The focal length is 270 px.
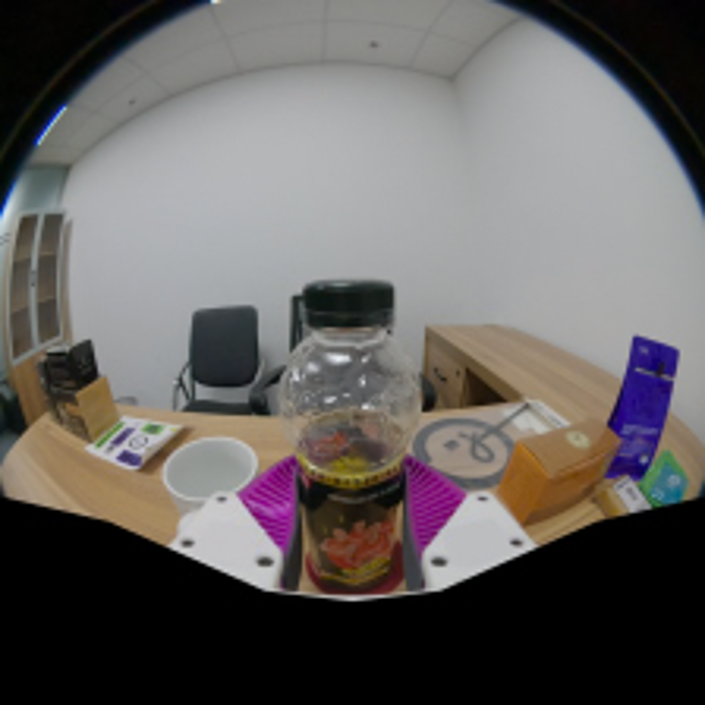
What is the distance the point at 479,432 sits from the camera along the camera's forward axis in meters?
0.39

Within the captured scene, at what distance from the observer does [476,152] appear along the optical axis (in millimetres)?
1215

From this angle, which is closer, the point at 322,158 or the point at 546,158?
the point at 546,158

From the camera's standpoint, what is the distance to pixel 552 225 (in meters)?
0.81

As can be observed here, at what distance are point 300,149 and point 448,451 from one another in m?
1.62

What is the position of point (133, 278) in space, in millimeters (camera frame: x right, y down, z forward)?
(-1462, -480, 1322)

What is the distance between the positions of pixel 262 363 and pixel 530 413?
142.3cm

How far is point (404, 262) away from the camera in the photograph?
1.47 m

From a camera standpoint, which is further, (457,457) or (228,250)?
(228,250)

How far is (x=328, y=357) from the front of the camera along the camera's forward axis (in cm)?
9.4

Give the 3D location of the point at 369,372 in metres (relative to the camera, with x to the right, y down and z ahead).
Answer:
(0.005, 0.007, 0.094)

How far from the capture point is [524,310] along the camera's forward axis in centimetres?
111.2

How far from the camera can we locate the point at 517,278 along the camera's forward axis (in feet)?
3.72

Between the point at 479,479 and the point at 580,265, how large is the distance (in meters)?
0.92

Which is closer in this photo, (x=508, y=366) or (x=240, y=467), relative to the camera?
(x=240, y=467)

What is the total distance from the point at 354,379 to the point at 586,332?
1046 mm

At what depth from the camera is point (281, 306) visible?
1.48 meters
